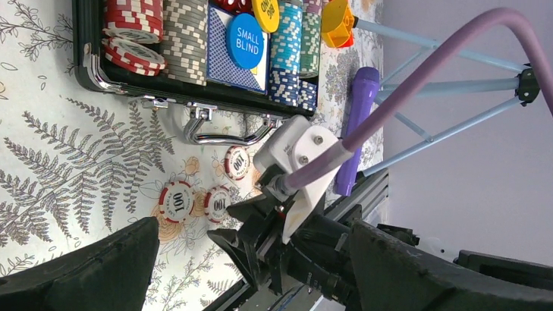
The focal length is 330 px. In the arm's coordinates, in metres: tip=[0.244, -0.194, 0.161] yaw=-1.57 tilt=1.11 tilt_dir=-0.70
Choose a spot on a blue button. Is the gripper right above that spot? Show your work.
Blue button: pixel (243, 34)
Going straight down, the gripper lands at: (89, 192)
Gap right in the image ≈ 0.135 m
Gap up in the image ≈ 0.139 m
Image right, in the arm's axes = (cos(yaw), sin(yaw)) = (cos(-1.57), sin(-1.57)) = (0.001, -1.000)
Image up, in the arm's axes = (-sin(yaw), cos(yaw)) = (1.000, 0.001)
Move = gap right × image right + gap up × image up = 0.135 × (0.001, -1.000) + 0.139 × (1.000, 0.001) = (0.139, -0.135) m
New position = tip + move = (0.244, -0.194) + (0.139, -0.135) = (0.383, -0.329) m
Distance to move = √(0.139² + (-0.135)²) = 0.194 m
Lined up (within 0.02 m)? 0.194 ≥ 0.02, so no
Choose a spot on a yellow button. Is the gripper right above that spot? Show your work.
Yellow button: pixel (268, 15)
Going straight down, the gripper lands at: (89, 192)
Gap right in the image ≈ 0.170 m
Gap up in the image ≈ 0.166 m
Image right, in the arm's axes = (cos(yaw), sin(yaw)) = (cos(-1.57), sin(-1.57)) = (0.001, -1.000)
Image up, in the arm's axes = (-sin(yaw), cos(yaw)) = (1.000, 0.001)
Move = gap right × image right + gap up × image up = 0.170 × (0.001, -1.000) + 0.166 × (1.000, 0.001) = (0.166, -0.170) m
New position = tip + move = (0.244, -0.194) + (0.166, -0.170) = (0.410, -0.364) m
Distance to move = √(0.166² + (-0.170)²) = 0.238 m
Lined up (within 0.02 m)? 0.238 ≥ 0.02, so no
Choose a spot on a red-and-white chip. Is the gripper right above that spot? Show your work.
Red-and-white chip: pixel (177, 194)
Going straight down, the gripper lands at: (89, 192)
Gap right in the image ≈ 0.079 m
Gap up in the image ≈ -0.011 m
Image right, in the arm's axes = (cos(yaw), sin(yaw)) = (cos(-1.57), sin(-1.57)) = (0.001, -1.000)
Image up, in the arm's axes = (-sin(yaw), cos(yaw)) = (1.000, 0.001)
Move = gap right × image right + gap up × image up = 0.079 × (0.001, -1.000) + (-0.011) × (1.000, 0.001) = (-0.011, -0.079) m
New position = tip + move = (0.244, -0.194) + (-0.011, -0.079) = (0.233, -0.273) m
Distance to move = √((-0.011)² + (-0.079)²) = 0.080 m
Lined up (within 0.02 m)? 0.080 ≥ 0.02, so no
